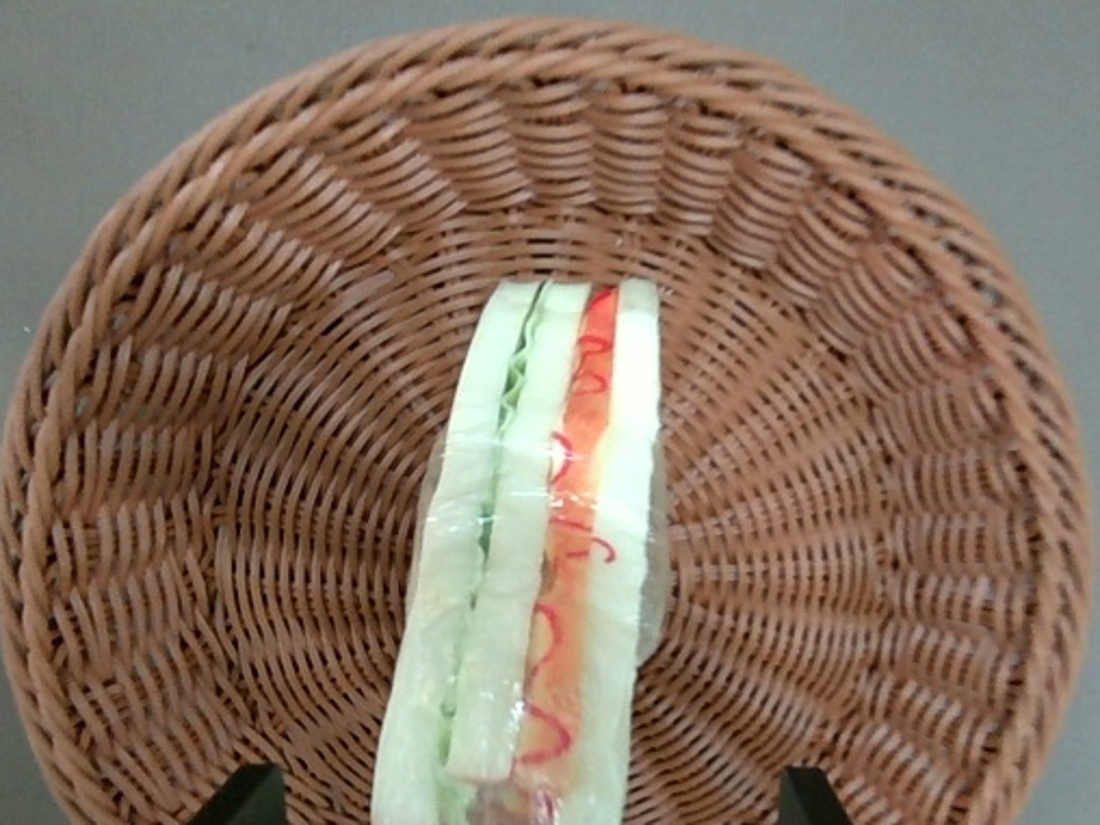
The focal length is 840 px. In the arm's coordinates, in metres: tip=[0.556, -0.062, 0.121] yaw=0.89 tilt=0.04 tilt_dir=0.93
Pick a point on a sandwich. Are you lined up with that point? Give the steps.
Sandwich: pixel (529, 620)
Where the gripper would land: (539, 780)
Error right in the image ≈ -0.002 m
Error up in the image ≈ 0.029 m
Image right, in the arm's axes = (cos(yaw), sin(yaw)) = (cos(0.89), sin(0.89)) = (0.629, 0.777)
Image up, in the arm's axes = (-sin(yaw), cos(yaw)) = (-0.777, 0.629)
Move = error right · image right + error up · image up = -0.002 · (0.629, 0.777) + 0.029 · (-0.777, 0.629) = (-0.024, 0.017) m
Goal = tip + move = (0.556, -0.062) + (-0.024, 0.017) = (0.532, -0.045) m
Length of the move = √((-0.024)² + 0.017²) = 0.029 m
Lined up (within 0.02 m)? 0.029 ≥ 0.02, so no
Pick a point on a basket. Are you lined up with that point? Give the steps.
Basket: pixel (182, 457)
Where the gripper would land: (539, 780)
Error right in the image ≈ -0.107 m
Error up in the image ≈ 0.055 m
Image right, in the arm's axes = (cos(yaw), sin(yaw)) = (cos(0.89), sin(0.89)) = (0.629, 0.777)
Image up, in the arm's axes = (-sin(yaw), cos(yaw)) = (-0.777, 0.629)
Move = error right · image right + error up · image up = -0.107 · (0.629, 0.777) + 0.055 · (-0.777, 0.629) = (-0.110, -0.049) m
Goal = tip + move = (0.556, -0.062) + (-0.110, -0.049) = (0.446, -0.111) m
Length of the move = √((-0.110)² + (-0.049)²) = 0.120 m
Lined up (within 0.02 m)? 0.120 ≥ 0.02, so no
